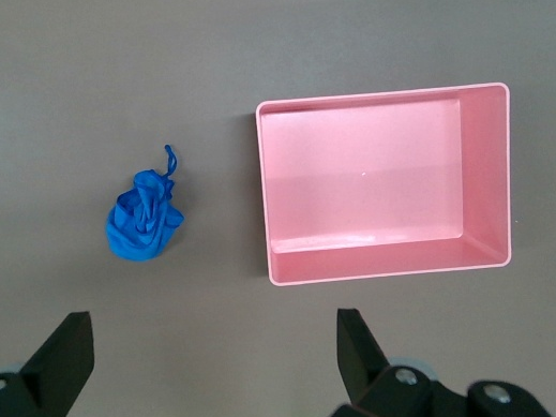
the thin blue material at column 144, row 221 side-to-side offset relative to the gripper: left by 12.2 cm
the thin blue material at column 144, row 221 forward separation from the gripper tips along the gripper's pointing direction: 40.8 cm
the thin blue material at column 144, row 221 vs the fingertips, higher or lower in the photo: higher
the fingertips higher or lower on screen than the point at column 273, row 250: lower
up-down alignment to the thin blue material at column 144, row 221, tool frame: down by 6.3 cm
